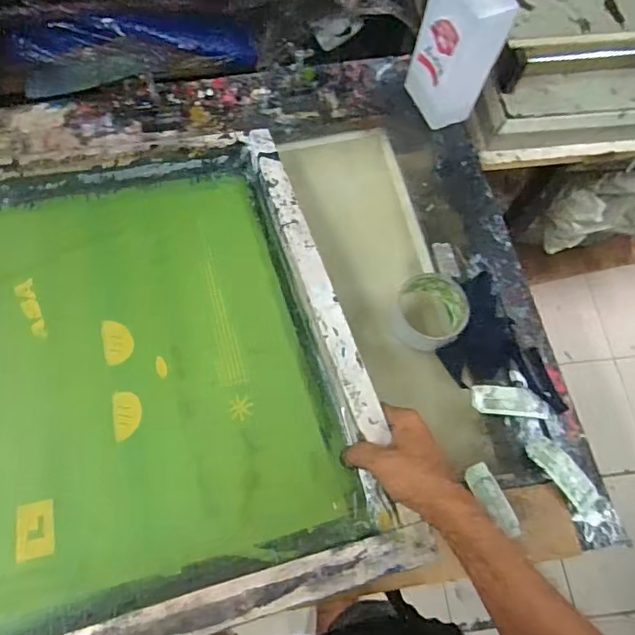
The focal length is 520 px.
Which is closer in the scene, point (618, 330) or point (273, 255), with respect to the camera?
point (273, 255)

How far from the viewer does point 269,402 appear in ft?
1.80

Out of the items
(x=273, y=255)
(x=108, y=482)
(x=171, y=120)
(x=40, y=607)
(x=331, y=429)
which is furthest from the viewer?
(x=171, y=120)

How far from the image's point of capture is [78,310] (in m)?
0.56

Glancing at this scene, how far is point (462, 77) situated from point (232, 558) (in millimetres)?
617

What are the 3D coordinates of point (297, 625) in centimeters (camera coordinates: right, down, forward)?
(-4.5, 67.3, 116.5)

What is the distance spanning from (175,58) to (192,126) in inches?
12.69

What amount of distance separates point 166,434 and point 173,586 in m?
0.13

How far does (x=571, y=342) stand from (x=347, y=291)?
3.631 ft

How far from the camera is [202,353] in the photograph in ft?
1.83

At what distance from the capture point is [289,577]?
0.44 m

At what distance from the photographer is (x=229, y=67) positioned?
0.96 m

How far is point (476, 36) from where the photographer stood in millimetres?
603

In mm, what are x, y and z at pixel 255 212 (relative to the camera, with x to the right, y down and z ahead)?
(-82, -139, 673)

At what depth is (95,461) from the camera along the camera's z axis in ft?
1.62

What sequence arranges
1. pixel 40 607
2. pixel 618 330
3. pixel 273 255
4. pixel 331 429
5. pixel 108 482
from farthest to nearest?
1. pixel 618 330
2. pixel 273 255
3. pixel 331 429
4. pixel 108 482
5. pixel 40 607

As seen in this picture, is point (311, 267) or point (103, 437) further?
point (311, 267)

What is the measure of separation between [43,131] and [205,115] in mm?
232

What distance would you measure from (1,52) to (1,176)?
1.443 ft

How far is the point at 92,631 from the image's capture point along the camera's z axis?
394 millimetres

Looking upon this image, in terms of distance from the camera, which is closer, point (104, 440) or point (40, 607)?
point (40, 607)

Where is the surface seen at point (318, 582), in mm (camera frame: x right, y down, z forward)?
(0, 217, 437)

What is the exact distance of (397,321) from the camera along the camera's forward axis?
667 mm
